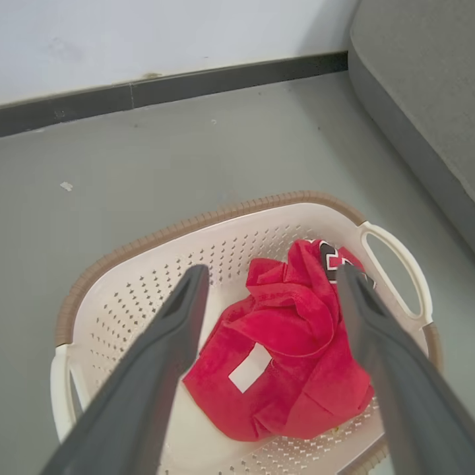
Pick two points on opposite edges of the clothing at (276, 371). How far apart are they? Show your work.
Real size ≈ 16.8 cm
Endpoints: (266, 259), (283, 434)
Size in pixels = √((283 − 266)² + (434 − 259)²) = 176 px
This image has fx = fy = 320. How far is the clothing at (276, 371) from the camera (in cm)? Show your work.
Distance from the camera = focal length × real size / size in pixels = 320 × 16.8 / 176 = 30.5 cm
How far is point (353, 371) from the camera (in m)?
0.275
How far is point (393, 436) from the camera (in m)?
0.066
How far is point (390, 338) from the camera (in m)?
0.076
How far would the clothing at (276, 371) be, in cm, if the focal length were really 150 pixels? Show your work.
Distance from the camera = focal length × real size / size in pixels = 150 × 16.8 / 176 = 14.3 cm
